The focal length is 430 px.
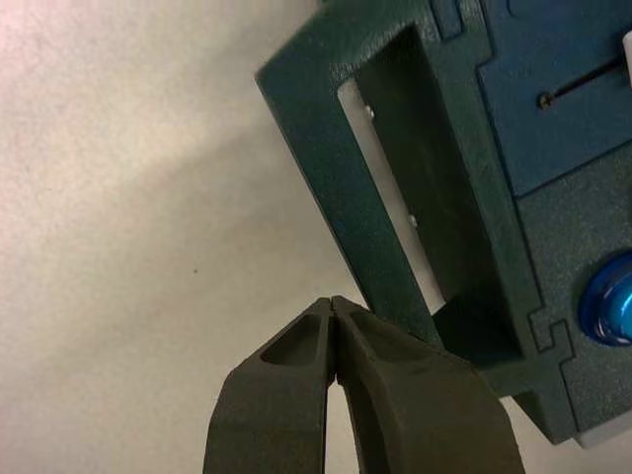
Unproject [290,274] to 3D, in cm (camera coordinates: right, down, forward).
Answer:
(-1.3, 1.9, 21.4)

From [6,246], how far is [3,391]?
8.0 cm

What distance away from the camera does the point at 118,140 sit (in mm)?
178

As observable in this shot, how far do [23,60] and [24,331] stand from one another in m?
0.123

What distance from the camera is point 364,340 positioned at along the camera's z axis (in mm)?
101

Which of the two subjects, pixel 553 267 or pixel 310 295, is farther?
pixel 310 295

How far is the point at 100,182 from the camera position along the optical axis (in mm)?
183

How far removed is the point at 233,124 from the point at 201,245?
0.058 metres

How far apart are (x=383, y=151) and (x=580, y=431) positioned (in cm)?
13.9

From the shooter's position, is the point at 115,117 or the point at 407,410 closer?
the point at 407,410

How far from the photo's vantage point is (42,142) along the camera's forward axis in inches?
6.82

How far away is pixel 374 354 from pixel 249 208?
121 millimetres

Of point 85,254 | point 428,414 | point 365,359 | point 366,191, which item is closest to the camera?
point 428,414

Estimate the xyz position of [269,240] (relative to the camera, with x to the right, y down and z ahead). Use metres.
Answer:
(-0.023, 0.002, 0.206)

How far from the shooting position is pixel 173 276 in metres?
0.203

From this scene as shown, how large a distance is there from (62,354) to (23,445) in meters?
0.063

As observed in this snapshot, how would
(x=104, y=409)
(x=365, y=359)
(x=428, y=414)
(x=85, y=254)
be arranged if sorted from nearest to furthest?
1. (x=428, y=414)
2. (x=365, y=359)
3. (x=85, y=254)
4. (x=104, y=409)

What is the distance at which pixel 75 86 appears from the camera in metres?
0.168

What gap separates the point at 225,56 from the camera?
0.175 metres

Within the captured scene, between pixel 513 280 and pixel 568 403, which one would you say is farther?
pixel 568 403

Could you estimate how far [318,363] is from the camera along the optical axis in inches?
3.50

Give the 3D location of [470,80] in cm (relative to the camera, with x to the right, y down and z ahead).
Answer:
(4.1, -4.2, 11.6)

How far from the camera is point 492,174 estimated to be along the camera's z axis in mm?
127
